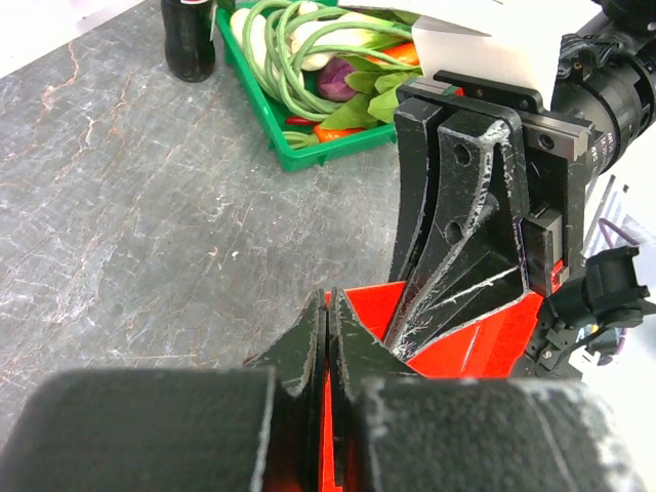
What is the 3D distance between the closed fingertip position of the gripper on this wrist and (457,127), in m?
0.08

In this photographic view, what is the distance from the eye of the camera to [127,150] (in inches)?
19.08

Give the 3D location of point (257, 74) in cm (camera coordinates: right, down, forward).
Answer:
(-9.8, -22.1, 51.3)

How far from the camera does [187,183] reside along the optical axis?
491 mm

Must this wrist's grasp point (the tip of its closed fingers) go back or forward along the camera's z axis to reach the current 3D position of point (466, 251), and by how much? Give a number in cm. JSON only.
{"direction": "forward", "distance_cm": 2.9}

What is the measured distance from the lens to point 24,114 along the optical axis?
46.5 centimetres

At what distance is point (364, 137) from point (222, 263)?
235mm

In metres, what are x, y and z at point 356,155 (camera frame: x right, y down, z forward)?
(0.031, -0.131, 0.576)

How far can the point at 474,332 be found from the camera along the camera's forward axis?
24.3 cm

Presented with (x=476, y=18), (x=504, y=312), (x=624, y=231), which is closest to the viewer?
(x=476, y=18)

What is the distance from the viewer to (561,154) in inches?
5.13

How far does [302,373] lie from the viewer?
0.08m

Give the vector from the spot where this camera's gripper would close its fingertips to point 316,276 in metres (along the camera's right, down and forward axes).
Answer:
(-0.020, 0.017, 0.347)

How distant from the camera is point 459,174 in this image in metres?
0.15

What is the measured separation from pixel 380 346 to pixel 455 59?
0.12 meters

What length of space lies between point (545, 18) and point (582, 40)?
71 mm

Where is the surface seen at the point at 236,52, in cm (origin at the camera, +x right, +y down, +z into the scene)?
(-12.4, -24.6, 50.6)

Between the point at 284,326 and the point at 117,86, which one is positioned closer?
the point at 284,326

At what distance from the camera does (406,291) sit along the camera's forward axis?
0.18 meters

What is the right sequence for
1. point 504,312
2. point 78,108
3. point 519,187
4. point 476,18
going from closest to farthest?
point 476,18 < point 519,187 < point 504,312 < point 78,108

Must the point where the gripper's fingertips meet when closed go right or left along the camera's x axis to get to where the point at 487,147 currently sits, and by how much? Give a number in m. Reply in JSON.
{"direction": "right", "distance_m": 0.052}

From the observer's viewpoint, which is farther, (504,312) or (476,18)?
(504,312)

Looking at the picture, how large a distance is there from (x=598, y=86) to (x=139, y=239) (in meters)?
0.44

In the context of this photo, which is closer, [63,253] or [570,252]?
[570,252]

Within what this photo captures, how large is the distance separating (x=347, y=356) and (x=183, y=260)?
41.1 cm

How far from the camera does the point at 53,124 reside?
0.47 meters

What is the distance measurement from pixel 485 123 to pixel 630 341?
635mm
